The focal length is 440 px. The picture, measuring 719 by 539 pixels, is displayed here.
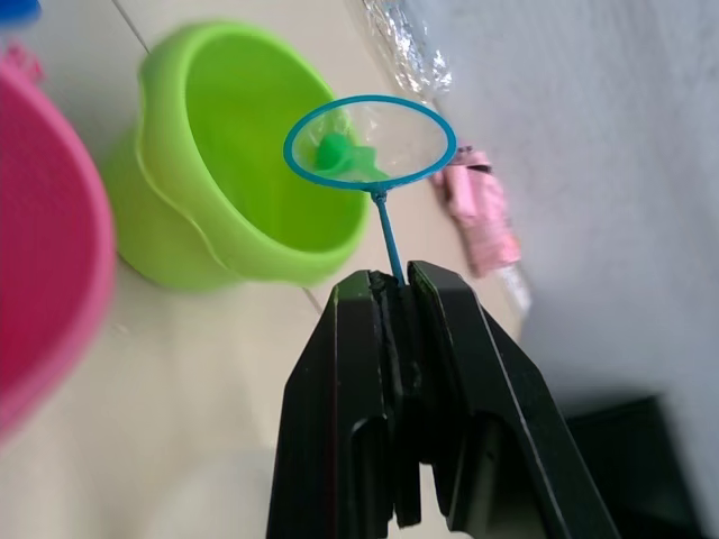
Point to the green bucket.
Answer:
(225, 191)

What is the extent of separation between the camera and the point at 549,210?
2.176 ft

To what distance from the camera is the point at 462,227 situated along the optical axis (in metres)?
0.57

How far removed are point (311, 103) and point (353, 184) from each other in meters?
0.08

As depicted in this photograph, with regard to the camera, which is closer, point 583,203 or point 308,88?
point 308,88

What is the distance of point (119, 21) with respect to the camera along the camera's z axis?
26.6 cm

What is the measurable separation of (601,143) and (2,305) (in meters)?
0.66

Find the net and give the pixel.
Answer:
(369, 142)

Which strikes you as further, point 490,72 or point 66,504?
point 490,72

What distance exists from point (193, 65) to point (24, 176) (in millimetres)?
84

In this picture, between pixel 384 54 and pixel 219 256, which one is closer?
pixel 219 256

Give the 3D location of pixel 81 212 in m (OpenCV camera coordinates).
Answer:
(-0.080, -0.015, 0.125)

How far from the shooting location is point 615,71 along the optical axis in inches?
21.14

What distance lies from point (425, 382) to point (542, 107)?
621 millimetres

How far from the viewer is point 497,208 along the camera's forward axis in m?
0.57

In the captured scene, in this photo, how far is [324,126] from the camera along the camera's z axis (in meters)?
0.19

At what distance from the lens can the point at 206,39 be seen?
17.2 centimetres

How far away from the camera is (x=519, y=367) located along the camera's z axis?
63 mm

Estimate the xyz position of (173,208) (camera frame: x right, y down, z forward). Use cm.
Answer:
(-7.0, -2.2, 16.5)
